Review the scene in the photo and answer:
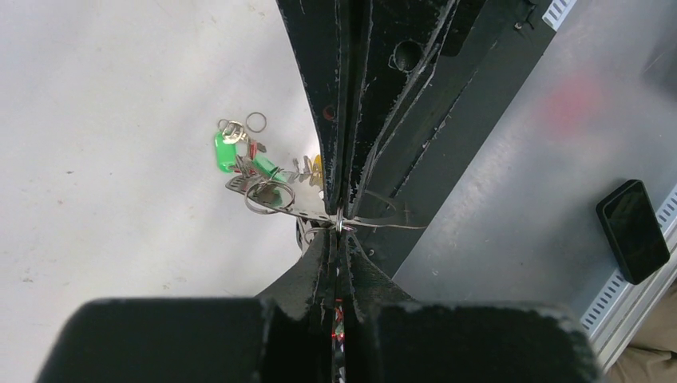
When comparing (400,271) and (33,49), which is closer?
(33,49)

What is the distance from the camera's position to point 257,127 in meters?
0.40

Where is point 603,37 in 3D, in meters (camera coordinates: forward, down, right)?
(0.467, -0.216, 0.355)

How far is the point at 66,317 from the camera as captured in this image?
1.314ft

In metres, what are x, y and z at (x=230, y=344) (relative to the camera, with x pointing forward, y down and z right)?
(0.031, 0.014, -0.010)

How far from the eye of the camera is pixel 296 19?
0.09 metres

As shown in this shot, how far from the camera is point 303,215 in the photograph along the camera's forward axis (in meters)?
0.16

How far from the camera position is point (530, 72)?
455mm

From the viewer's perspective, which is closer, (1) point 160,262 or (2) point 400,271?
(1) point 160,262

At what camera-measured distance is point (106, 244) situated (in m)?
0.39

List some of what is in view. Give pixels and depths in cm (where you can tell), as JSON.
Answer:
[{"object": "phone", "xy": [635, 230], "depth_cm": 53.1}, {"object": "keyring", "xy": [339, 219]}, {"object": "green key", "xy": [227, 152], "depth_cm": 39.6}]

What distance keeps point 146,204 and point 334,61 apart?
371mm

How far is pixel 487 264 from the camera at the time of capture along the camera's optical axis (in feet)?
1.65

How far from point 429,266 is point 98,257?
0.41 metres

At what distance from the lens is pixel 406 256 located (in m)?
0.47

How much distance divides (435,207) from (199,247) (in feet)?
1.00

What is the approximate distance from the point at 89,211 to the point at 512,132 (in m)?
0.53

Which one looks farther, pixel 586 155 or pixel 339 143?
pixel 586 155
